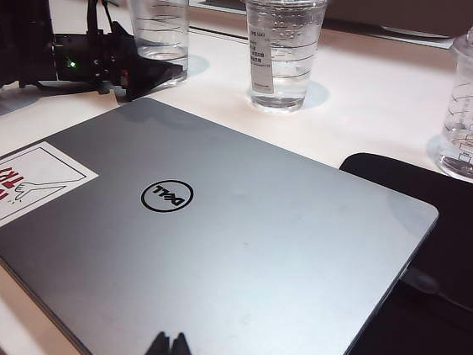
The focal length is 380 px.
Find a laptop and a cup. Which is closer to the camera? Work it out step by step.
Laptop: at (147, 220), depth ≈ 26.7 cm
Cup: at (160, 21), depth ≈ 46.5 cm
Comparison: 26.7 < 46.5
Closer to the camera: laptop
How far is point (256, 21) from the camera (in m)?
0.385
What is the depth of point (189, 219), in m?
0.266
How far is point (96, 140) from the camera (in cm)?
35.9
